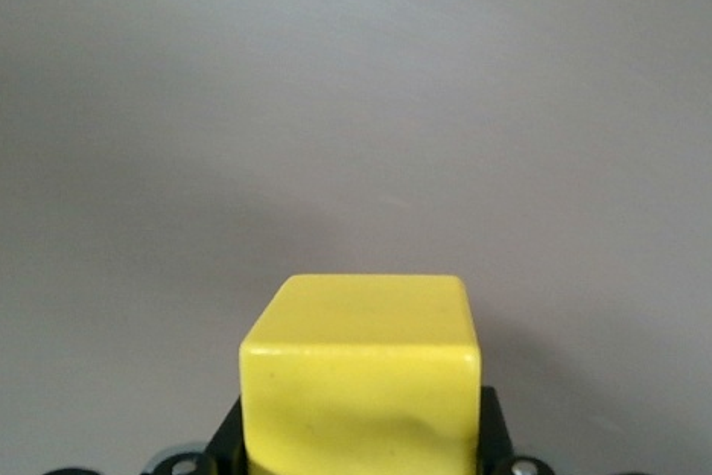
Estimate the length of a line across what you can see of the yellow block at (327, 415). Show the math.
True size ≈ 4.9 cm
Edge pixels: (244, 415), (478, 415)
Size in the image = 478 − 244 = 234 px
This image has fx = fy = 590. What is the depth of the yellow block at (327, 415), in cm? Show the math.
Distance = focal length × true size ÷ size in the image = 590 × 4.9 ÷ 234 = 12.4 cm
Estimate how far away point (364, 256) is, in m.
0.258
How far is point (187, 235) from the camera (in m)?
0.267
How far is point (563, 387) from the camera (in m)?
0.251
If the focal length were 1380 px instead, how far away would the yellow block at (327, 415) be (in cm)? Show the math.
Distance = focal length × true size ÷ size in the image = 1380 × 4.9 ÷ 234 = 28.9 cm
